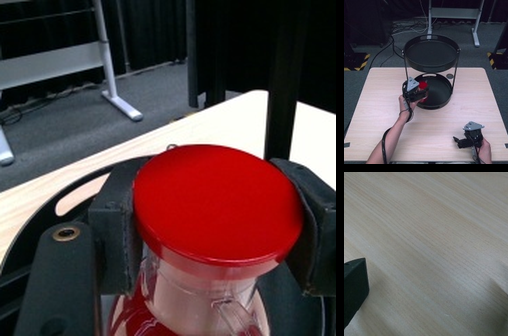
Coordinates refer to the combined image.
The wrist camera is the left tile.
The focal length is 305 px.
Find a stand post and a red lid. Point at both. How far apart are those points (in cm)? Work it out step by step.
Stand post: at (283, 77), depth ≈ 22.5 cm
Red lid: at (217, 201), depth ≈ 8.1 cm
Gap in the image plane ≈ 10.0 cm
Depth gap = 22.5 − 8.1 = 14.4 cm
Distance = √(gap in the image plane² + depth gap²) = √(10.0² + 14.4²) = 17.5 cm
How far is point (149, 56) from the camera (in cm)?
249.8
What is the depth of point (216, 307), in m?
0.080
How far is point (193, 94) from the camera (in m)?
1.479
